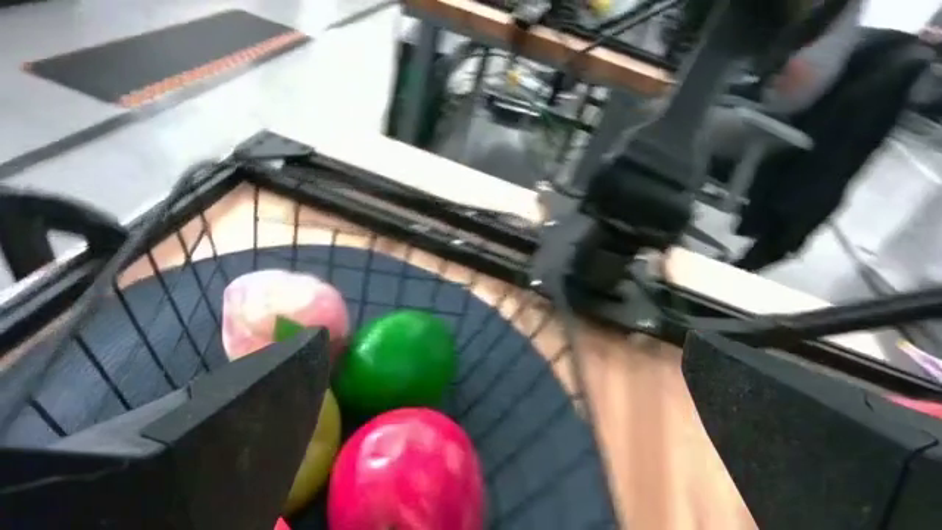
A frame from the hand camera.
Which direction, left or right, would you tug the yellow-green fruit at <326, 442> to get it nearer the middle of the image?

right

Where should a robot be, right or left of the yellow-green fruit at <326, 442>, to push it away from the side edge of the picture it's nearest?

left

